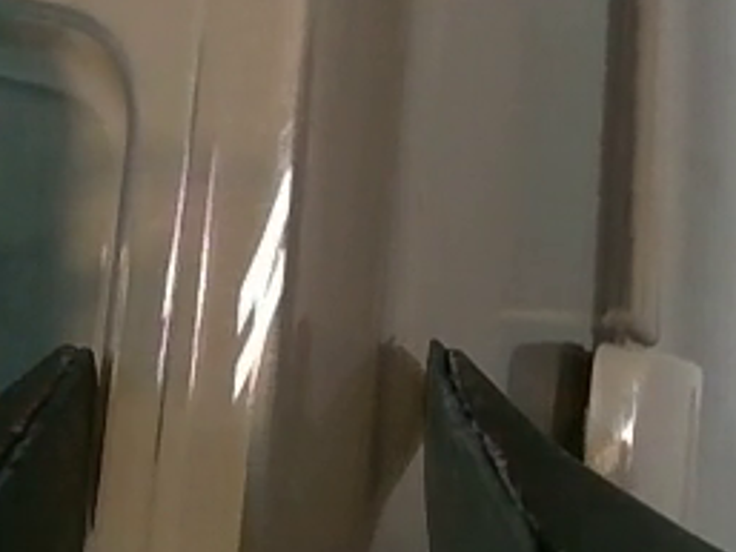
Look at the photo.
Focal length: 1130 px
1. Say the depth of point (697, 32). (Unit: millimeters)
About 325 mm
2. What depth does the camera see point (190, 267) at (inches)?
About 6.3 in
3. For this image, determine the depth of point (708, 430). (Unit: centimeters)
About 31.0 cm
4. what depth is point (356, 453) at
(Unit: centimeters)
About 16.1 cm
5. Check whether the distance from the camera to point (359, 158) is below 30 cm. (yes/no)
Yes
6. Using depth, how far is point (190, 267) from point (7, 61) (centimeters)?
About 5.8 cm
